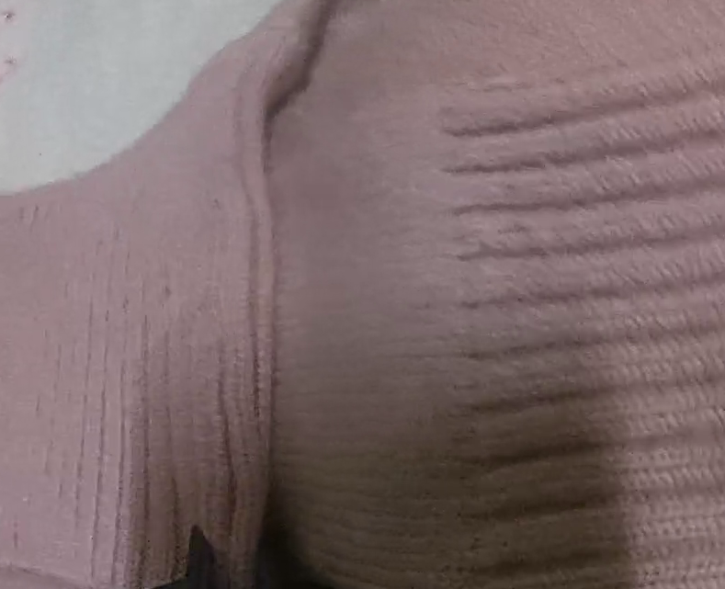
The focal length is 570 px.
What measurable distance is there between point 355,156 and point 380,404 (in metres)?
0.055

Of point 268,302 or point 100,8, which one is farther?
point 100,8

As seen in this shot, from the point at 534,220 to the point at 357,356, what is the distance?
0.142 ft

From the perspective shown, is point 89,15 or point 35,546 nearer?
point 35,546

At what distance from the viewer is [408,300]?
10.7 cm

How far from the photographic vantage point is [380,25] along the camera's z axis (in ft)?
0.452

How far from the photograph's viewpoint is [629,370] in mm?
79

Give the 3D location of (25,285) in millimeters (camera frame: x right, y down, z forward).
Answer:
(-125, -7, 185)

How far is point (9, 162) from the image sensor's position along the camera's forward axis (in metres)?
0.254

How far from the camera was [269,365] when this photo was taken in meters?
0.124

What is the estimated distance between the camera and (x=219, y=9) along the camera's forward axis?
0.659 ft

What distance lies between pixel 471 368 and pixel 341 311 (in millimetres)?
32

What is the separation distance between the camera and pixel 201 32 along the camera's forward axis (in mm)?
202

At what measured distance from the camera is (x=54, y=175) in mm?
222

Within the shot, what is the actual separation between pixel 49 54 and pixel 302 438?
291 millimetres

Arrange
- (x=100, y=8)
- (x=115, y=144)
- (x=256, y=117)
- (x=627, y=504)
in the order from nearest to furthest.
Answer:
(x=627, y=504)
(x=256, y=117)
(x=115, y=144)
(x=100, y=8)

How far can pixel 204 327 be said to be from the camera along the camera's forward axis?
0.137 m

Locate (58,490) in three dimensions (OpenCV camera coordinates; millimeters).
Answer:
(-90, 57, 143)

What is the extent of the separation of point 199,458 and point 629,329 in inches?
3.88

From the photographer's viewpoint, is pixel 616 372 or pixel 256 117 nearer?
pixel 616 372

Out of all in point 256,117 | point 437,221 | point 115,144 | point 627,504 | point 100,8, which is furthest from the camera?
point 100,8

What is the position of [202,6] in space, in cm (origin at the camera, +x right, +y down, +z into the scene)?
(-5.9, -12.3, 20.9)

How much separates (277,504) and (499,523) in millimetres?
51
